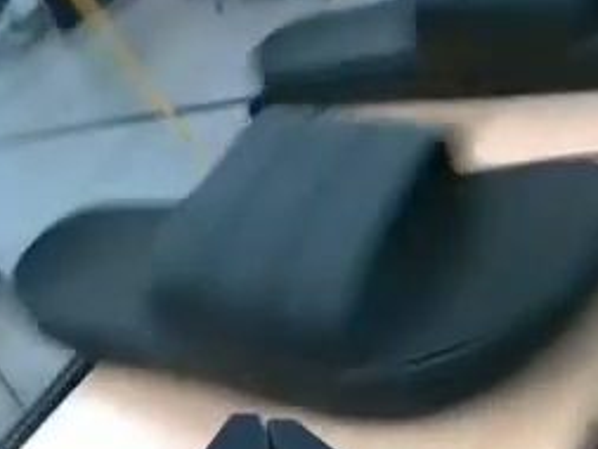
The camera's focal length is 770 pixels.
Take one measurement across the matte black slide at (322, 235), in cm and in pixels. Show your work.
True size ~ 9.2 cm
Endpoints: (295, 403), (342, 121)
Size in pixels = sqrt((342 - 295)**2 + (403 - 121)**2) = 286 px
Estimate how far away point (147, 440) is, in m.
0.27
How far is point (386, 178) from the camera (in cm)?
22.2
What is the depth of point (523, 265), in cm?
20.8
